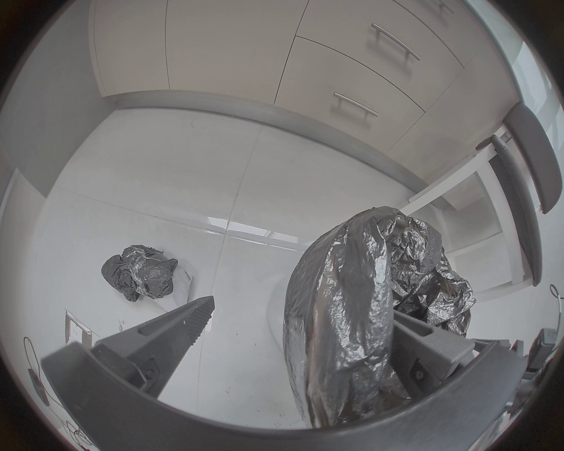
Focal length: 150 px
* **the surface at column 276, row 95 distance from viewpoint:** 14.8 inches
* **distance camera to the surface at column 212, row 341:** 9.4 inches
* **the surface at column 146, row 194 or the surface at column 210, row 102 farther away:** The surface at column 210, row 102
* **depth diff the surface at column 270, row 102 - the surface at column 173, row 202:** 3.0 inches
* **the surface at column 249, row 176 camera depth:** 16.0 inches
